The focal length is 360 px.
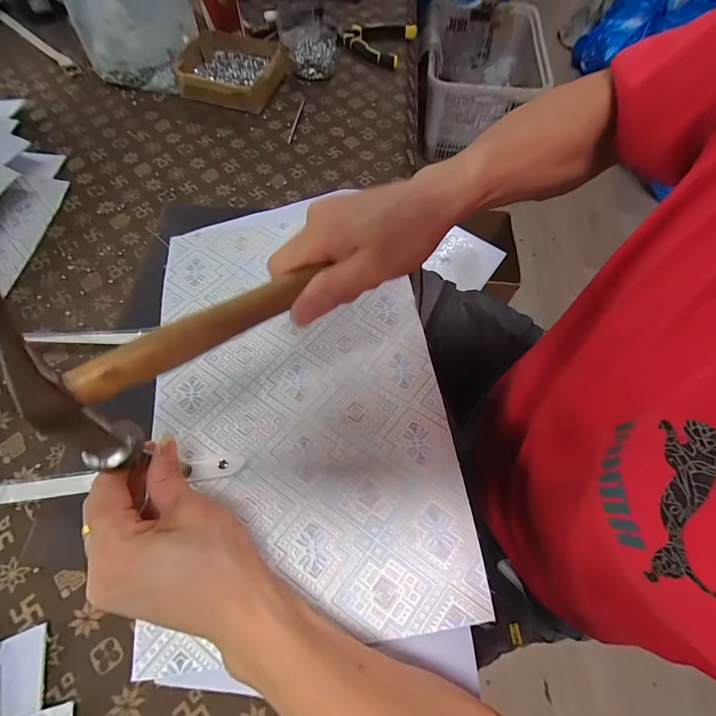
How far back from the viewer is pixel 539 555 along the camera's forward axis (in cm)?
32.9

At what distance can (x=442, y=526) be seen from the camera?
29.8 centimetres

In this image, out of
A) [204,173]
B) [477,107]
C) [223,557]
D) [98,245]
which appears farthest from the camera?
[477,107]

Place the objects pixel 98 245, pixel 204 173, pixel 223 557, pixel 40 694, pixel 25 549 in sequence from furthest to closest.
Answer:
pixel 204 173 → pixel 98 245 → pixel 25 549 → pixel 40 694 → pixel 223 557

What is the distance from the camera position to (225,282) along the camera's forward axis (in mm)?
394

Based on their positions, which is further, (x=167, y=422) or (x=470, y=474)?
(x=470, y=474)

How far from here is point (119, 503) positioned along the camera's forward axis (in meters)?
0.22

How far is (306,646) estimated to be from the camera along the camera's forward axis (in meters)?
0.21

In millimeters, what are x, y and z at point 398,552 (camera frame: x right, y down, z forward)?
(33, 156, 290)

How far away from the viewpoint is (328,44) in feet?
1.87

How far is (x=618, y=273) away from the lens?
26.1 centimetres

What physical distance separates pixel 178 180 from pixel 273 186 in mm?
124

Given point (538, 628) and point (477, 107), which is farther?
point (477, 107)

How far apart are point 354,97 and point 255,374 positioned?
47.8 centimetres

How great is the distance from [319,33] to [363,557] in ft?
2.77

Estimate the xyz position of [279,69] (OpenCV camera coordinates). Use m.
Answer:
(-0.119, -0.437, 0.544)

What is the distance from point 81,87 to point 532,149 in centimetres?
65.2

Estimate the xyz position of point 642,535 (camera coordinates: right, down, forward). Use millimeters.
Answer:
(155, 97, 196)

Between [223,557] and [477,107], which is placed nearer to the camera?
[223,557]

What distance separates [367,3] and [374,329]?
731 millimetres

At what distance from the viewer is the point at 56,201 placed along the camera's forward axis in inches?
17.67

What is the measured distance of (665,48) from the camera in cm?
25.0

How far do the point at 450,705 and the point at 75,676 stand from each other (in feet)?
0.87
